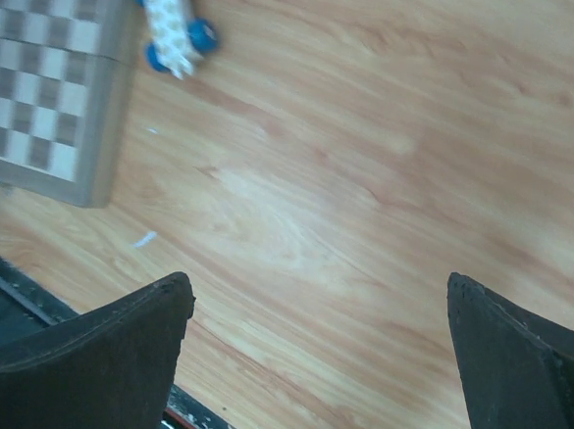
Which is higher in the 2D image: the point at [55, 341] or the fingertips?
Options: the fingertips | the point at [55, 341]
the fingertips
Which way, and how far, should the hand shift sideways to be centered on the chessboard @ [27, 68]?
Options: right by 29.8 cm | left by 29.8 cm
left by 29.8 cm
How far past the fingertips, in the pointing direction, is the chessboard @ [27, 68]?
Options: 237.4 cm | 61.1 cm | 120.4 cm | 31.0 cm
31.0 cm
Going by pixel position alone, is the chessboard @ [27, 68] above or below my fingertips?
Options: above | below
above
